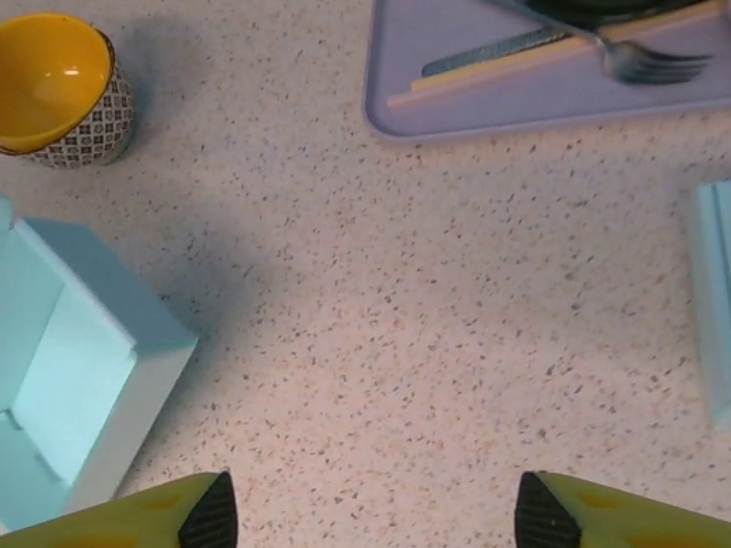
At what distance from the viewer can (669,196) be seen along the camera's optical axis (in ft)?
0.97

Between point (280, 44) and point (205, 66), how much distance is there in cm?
6.8

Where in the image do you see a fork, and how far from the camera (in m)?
[638,63], 0.325 m

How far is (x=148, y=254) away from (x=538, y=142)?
27.5 cm

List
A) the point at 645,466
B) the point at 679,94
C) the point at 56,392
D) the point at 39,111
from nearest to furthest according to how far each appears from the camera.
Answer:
the point at 645,466 → the point at 679,94 → the point at 56,392 → the point at 39,111

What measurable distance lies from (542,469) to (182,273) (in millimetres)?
260

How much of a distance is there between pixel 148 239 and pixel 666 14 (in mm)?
365

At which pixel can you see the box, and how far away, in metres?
[47, 359], 0.343 metres

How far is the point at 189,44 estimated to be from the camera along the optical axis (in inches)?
18.87

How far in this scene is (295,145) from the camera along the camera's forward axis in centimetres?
39.5

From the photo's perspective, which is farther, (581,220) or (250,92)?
(250,92)

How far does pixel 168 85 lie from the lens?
0.47 meters

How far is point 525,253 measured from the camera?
1.013 ft

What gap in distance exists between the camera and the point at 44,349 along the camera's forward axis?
343mm

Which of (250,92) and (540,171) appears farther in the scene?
(250,92)

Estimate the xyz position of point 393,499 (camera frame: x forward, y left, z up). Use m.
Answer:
(0.279, -0.014, -0.115)

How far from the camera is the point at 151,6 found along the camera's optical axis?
52.1 centimetres

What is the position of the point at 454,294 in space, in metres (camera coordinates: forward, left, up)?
(0.312, -0.050, -0.012)

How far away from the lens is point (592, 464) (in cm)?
25.6
